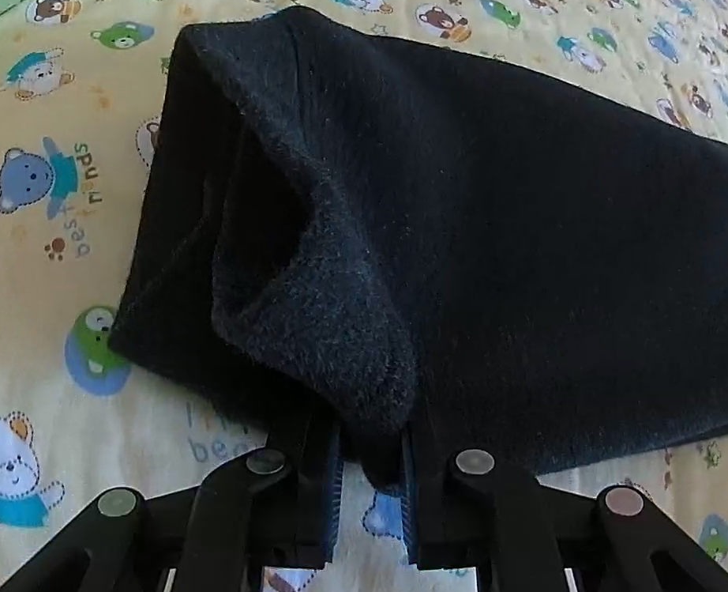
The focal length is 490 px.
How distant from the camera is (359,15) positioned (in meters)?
0.222

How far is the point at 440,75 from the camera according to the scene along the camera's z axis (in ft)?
0.521

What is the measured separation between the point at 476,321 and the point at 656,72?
282mm

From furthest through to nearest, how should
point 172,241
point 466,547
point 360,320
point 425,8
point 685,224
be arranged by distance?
point 425,8 → point 685,224 → point 172,241 → point 360,320 → point 466,547

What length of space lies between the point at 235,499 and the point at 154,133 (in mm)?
135

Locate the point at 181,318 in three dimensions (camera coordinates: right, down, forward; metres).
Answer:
(-0.049, 0.007, 0.125)

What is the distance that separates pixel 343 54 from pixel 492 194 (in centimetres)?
6.6

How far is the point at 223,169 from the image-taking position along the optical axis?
5.23 inches

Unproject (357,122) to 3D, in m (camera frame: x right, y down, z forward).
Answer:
(-0.002, -0.049, 0.131)

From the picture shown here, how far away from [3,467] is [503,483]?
13.1cm

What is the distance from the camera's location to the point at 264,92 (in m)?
0.114

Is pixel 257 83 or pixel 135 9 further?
pixel 135 9

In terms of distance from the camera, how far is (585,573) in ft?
0.221

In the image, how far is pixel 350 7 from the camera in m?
0.223

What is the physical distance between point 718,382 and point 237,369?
185 millimetres

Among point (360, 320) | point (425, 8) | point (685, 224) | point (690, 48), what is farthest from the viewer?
point (690, 48)

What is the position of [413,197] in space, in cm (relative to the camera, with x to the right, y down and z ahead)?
(1.4, -2.9, 13.9)

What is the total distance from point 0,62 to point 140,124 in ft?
0.291

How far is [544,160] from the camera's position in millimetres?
164

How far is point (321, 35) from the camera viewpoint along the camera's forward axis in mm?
131

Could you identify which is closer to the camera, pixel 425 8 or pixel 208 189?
pixel 208 189

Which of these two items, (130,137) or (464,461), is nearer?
(464,461)

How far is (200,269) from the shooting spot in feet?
0.419
